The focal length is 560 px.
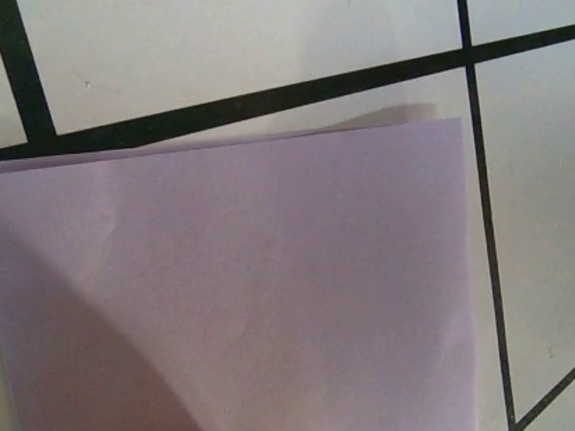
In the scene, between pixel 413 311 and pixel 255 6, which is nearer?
pixel 255 6

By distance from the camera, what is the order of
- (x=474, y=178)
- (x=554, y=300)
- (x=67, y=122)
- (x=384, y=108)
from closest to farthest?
(x=67, y=122) < (x=384, y=108) < (x=474, y=178) < (x=554, y=300)

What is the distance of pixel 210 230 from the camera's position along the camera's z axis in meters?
0.088

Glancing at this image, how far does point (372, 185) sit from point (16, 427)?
7.7cm

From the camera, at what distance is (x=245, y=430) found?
0.093 meters

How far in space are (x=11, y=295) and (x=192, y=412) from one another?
34 mm

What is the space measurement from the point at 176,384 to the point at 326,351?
0.033 metres

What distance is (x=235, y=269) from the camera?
9.1 cm

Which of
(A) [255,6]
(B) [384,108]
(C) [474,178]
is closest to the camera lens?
(A) [255,6]

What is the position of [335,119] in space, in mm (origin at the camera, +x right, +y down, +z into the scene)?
(9, -18, 106)

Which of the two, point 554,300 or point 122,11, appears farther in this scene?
point 554,300

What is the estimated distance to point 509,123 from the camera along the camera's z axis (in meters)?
0.147

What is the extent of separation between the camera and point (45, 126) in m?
0.071

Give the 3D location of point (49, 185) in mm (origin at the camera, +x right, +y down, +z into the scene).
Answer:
(-31, -4, 71)

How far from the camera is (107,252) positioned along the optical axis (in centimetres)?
7.6

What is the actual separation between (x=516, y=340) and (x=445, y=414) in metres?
0.035

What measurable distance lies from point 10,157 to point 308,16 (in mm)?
58

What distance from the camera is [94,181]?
0.247ft

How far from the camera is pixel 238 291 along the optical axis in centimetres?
9.2

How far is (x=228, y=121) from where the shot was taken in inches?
3.55

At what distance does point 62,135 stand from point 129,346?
0.103 feet

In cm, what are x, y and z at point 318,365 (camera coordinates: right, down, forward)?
(0.6, 2.9, 10.4)

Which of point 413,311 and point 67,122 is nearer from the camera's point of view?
point 67,122
